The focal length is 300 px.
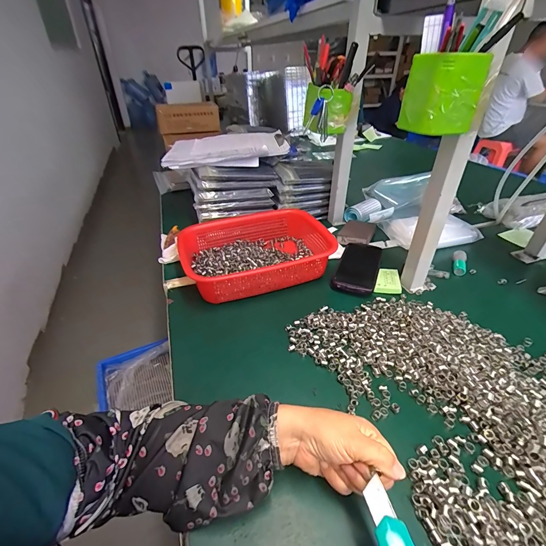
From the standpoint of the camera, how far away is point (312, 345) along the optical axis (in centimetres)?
45.5

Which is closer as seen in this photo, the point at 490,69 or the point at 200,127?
the point at 490,69

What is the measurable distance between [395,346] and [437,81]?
0.343 metres

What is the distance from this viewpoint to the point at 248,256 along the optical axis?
1.934 ft

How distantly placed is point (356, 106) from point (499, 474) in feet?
2.150

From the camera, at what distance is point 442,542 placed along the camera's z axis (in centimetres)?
26.7

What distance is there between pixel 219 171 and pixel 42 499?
638 mm

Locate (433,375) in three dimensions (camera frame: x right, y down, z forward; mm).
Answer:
(214, 137, 399)

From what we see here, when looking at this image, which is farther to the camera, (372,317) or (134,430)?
(372,317)

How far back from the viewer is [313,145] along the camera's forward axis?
174.8 centimetres

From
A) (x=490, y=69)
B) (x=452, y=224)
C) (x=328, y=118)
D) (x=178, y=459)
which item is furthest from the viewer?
(x=452, y=224)

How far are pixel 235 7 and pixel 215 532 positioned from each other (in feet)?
8.037

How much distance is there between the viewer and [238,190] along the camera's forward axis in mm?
728

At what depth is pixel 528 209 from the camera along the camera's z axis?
2.548 feet

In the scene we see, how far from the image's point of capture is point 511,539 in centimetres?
26.5

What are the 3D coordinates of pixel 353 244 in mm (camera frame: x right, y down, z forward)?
(186, -66, 691)

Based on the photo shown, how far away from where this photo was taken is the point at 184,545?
0.272 m

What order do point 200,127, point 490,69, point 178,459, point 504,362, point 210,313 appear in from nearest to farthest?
point 178,459
point 490,69
point 504,362
point 210,313
point 200,127

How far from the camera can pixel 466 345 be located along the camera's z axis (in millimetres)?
439

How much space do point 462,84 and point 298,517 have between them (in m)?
0.491

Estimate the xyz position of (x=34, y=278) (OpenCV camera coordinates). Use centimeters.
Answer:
(-120.4, 3.0, 150.9)

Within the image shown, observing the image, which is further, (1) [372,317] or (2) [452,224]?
(2) [452,224]

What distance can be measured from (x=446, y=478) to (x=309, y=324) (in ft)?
0.828
